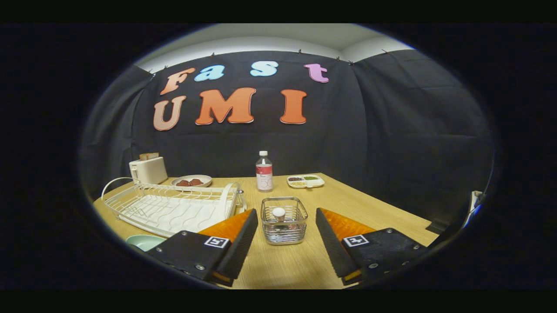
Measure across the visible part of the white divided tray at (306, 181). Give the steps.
Physical span: about 16.4 cm
Edge pixels: (287, 181), (324, 181)
Span in the image = 324 - 287 = 37 px
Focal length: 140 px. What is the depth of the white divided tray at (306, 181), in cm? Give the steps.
Distance from the camera = focal length * physical span / span in the image = 140 * 16.4 / 37 = 62.1 cm
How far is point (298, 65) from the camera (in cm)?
71.8
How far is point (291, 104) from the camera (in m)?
0.74
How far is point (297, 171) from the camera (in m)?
0.80
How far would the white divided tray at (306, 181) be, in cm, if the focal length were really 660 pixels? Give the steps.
Distance from the camera = focal length * physical span / span in the image = 660 * 16.4 / 37 = 292.5 cm
